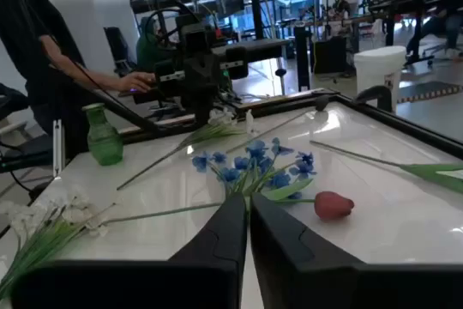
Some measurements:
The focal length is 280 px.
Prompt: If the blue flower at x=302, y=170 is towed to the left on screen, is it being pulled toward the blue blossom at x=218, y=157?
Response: Yes

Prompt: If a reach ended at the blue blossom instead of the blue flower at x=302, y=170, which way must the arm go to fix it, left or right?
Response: Right

